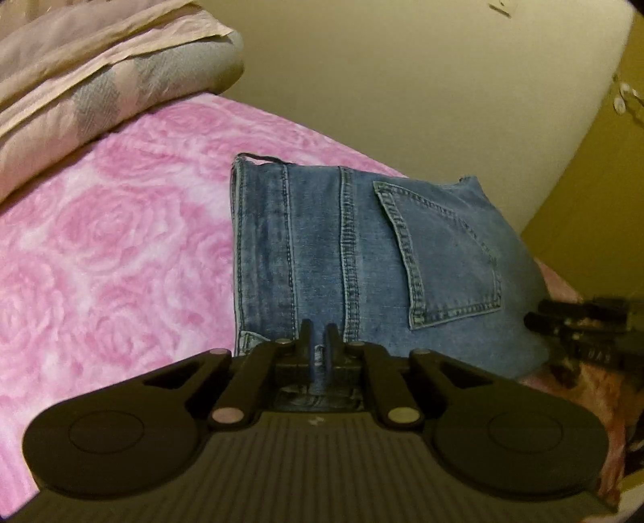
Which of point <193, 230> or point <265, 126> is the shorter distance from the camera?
point <193, 230>

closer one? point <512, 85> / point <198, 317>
point <198, 317>

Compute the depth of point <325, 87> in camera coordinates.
1.072m

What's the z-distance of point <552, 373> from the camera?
0.209m

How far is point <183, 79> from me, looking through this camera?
0.318m

